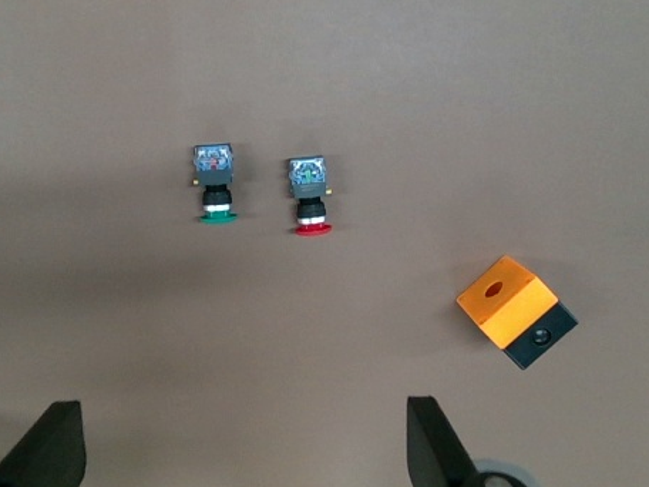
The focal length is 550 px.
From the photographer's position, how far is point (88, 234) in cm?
55.6

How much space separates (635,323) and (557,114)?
250 millimetres

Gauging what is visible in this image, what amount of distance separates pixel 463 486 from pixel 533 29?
521 mm

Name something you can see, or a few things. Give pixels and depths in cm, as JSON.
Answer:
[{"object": "block", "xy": [517, 312], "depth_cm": 52.8}]

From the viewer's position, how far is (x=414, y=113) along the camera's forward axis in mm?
548

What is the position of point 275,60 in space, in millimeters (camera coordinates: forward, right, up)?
(524, -48, 178)

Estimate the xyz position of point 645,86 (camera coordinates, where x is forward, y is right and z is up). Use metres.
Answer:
(0.558, 0.317, 0.157)

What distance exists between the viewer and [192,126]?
53.4 centimetres

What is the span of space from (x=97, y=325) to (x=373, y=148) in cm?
34.8

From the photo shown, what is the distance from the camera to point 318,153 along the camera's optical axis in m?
0.552

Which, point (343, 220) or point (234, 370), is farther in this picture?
point (234, 370)

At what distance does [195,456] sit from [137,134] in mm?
369

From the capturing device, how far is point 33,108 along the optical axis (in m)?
0.518

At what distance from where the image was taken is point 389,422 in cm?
64.0

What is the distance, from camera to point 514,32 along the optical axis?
1.751ft

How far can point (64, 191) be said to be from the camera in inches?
21.35

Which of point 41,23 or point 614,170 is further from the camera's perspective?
point 614,170
